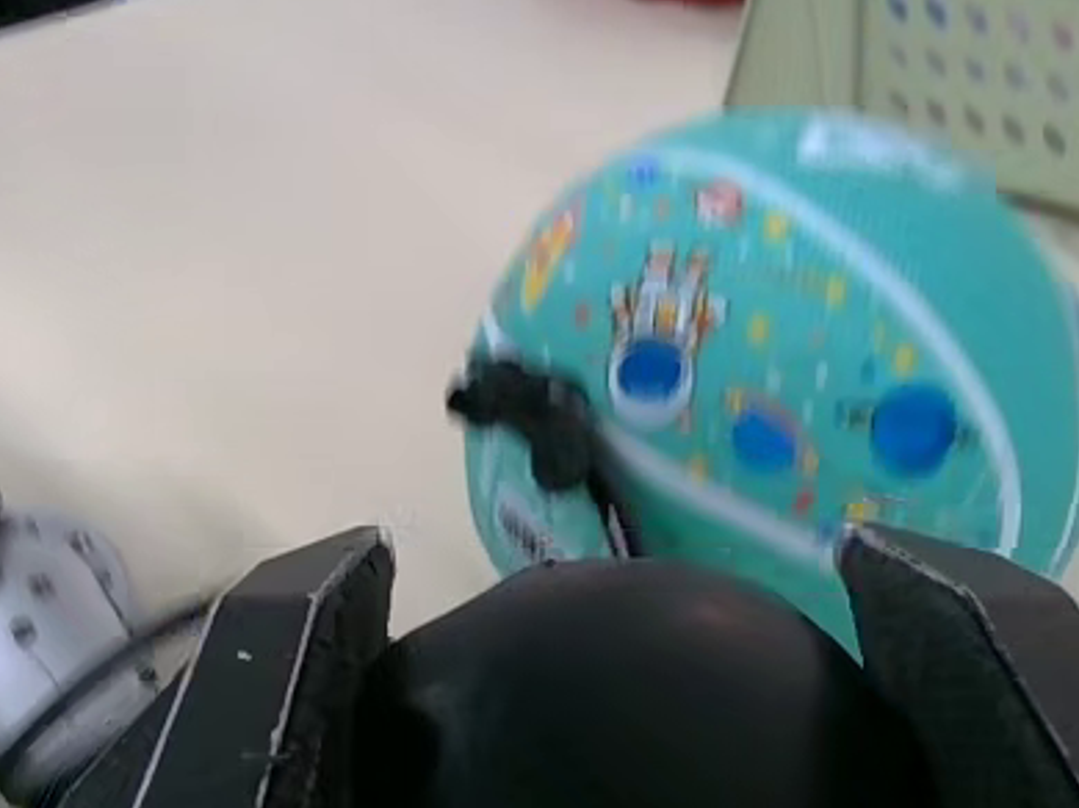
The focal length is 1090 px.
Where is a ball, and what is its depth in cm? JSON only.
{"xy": [806, 322], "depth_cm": 25.2}
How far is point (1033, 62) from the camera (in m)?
0.48
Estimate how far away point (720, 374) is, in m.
0.26
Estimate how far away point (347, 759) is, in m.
0.08
